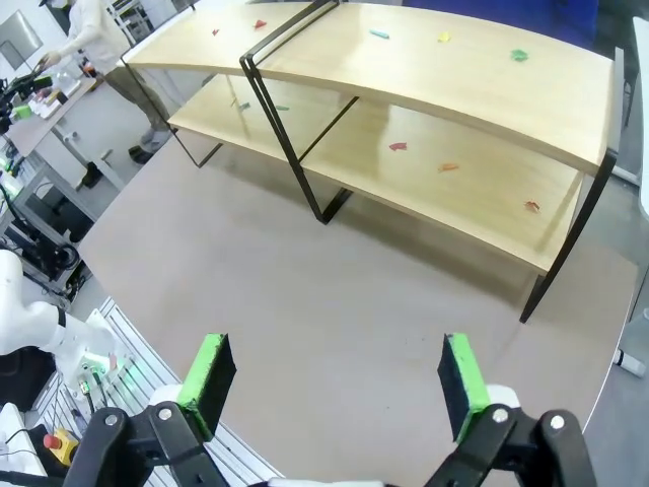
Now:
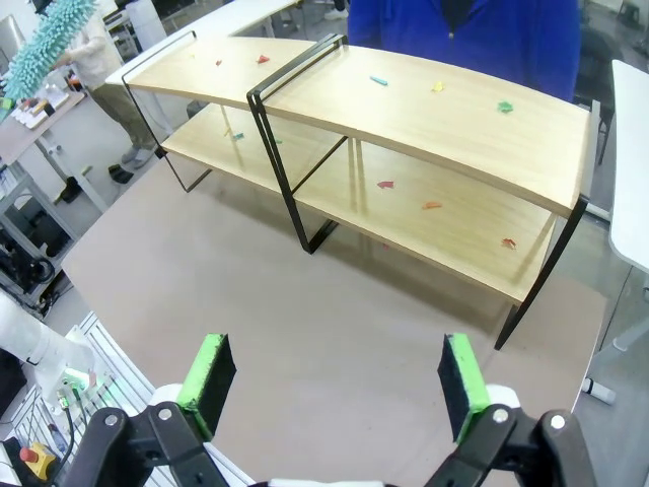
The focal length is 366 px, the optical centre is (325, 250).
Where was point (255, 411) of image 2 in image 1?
[269, 390]
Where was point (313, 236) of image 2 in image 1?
[327, 206]
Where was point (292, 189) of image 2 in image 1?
[299, 156]
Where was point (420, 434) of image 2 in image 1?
[440, 414]
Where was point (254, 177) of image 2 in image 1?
[260, 146]
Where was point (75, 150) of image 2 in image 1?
[92, 135]
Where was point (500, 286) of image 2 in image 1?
[523, 254]
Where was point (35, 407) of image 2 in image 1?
[59, 393]
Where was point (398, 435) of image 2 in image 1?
[417, 415]
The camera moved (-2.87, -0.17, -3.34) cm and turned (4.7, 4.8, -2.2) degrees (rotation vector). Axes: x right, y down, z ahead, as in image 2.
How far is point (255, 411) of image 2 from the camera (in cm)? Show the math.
In image 1: (269, 390)
Lens distortion: too large to triangulate
Estimated depth ≈ 56.2 cm
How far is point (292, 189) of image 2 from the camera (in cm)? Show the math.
In image 1: (299, 156)
Lens distortion: small
With the camera's turn undone = (299, 156) rotated by (-4.7, -4.8, 2.2) degrees = (272, 185)
Parallax in x = 272 − 292 = -20 px
Pixels from centre = 272 − 325 = -53 px
Depth = (focal length × move right − pixels from centre × move ahead) / parallax = (366 × (-2.87) − (-53) × (-3.34)) / (-20) = (-1050.42 − 177.02) / (-20) = -1227.44 / (-20) = 61.4 cm
